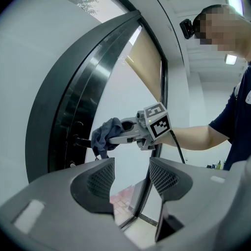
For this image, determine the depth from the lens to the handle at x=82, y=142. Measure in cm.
The camera is 19.6 centimeters from the handle at x=82, y=142.

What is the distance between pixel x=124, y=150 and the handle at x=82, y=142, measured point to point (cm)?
Somewhere around 27.0 centimeters.

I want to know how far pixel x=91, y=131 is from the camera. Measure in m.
The camera is 0.268 meters from pixel x=91, y=131.

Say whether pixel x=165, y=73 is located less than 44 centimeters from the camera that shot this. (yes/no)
no

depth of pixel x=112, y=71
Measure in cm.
About 31.0 centimeters.

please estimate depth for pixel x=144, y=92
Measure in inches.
20.5 inches, roughly.

